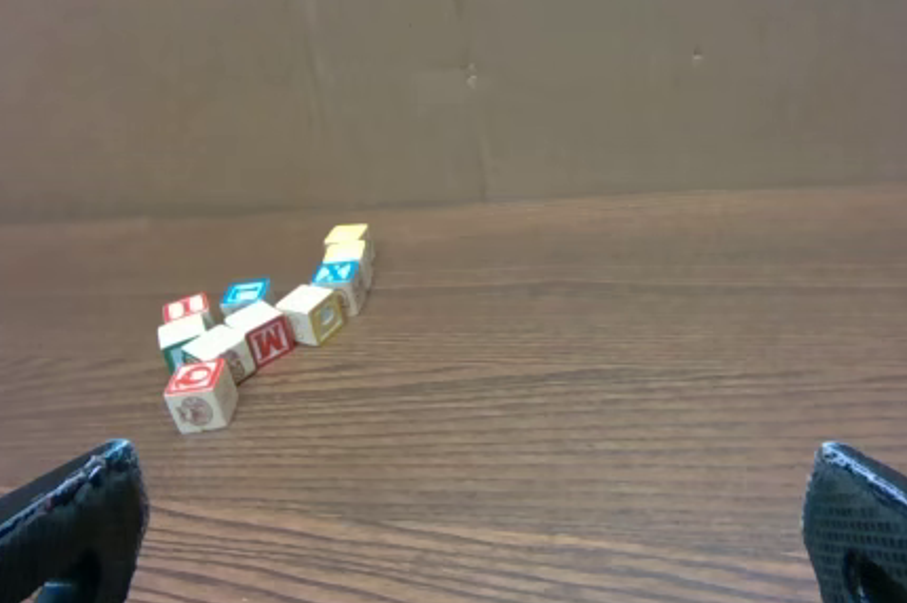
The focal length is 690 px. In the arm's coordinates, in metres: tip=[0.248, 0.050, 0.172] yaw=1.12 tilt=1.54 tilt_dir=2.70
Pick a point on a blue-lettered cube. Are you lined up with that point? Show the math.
Blue-lettered cube: at (338, 275)
Going straight down, the gripper lands: below the picture
Offset right in the picture ≈ -0.124 m
Offset up in the picture ≈ 0.361 m
Picture right, in the arm's axes = (cos(yaw), sin(yaw)) = (cos(1.12), sin(1.12)) = (0.436, 0.900)
Picture up, in the arm's axes = (-sin(yaw), cos(yaw)) = (-0.900, 0.436)
Move = offset right * picture right + offset up * picture up = -0.124 * (0.436, 0.900) + 0.361 * (-0.900, 0.436) = (-0.379, 0.046) m
Goal = tip + move = (0.248, 0.050) + (-0.379, 0.046) = (-0.131, 0.096) m
Distance to move = sqrt((-0.379)^2 + 0.046^2) = 0.382 m
Lined up (within 0.02 m)? 0.382 >= 0.02, so no
